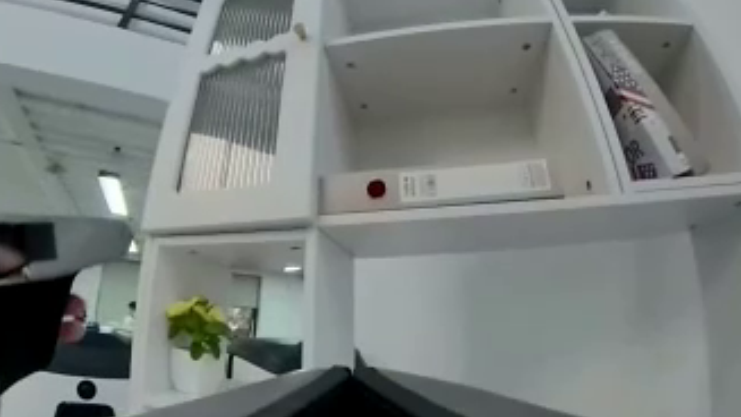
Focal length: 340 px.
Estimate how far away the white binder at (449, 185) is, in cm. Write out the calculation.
Physical span ≈ 30.7 cm
Edge pixels: (321, 195), (554, 178)
Span in the image = √((554 - 321)² + (195 - 178)²) = 234 px
Distance = focal length × physical span / span in the image = 340 × 30.7 / 234 = 44.6 cm
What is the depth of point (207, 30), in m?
0.641
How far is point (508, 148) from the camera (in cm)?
67.2
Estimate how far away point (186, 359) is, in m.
0.464
